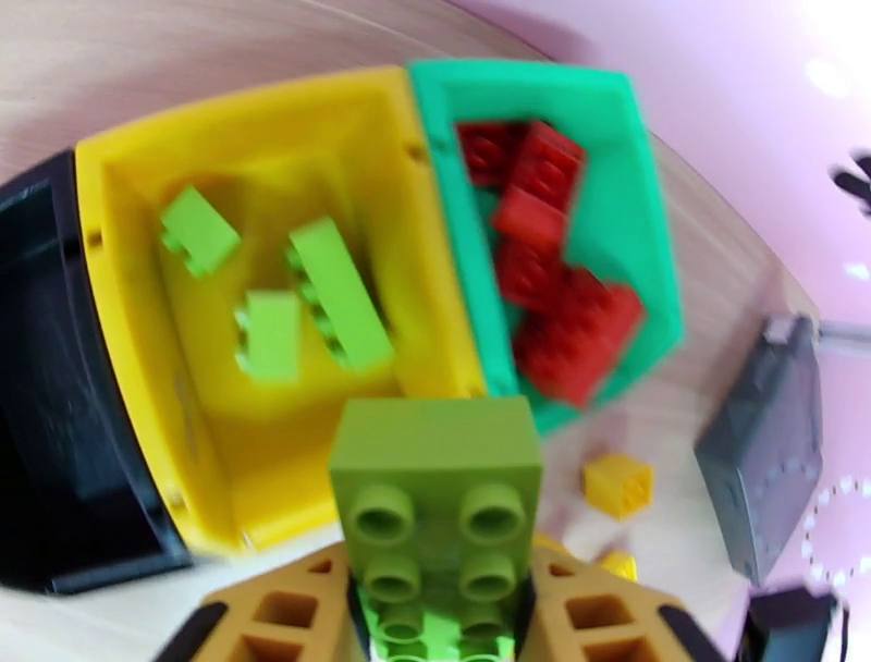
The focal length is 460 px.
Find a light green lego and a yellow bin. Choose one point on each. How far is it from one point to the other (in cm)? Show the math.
Light green lego: pixel (319, 258), depth ≈ 18.0 cm
Yellow bin: pixel (282, 157), depth ≈ 18.8 cm
Difference in the image plane ≈ 5.5 cm
Depth difference = 18.8 - 18.0 = 0.8 cm
Distance = √(difference in the image plane² + depth difference²) = √(5.5² + 0.8²) = 5.6 cm
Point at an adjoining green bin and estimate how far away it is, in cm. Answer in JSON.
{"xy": [618, 237], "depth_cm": 22.3}
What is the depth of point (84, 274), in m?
0.108
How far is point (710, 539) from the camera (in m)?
0.406
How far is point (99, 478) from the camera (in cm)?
17.4
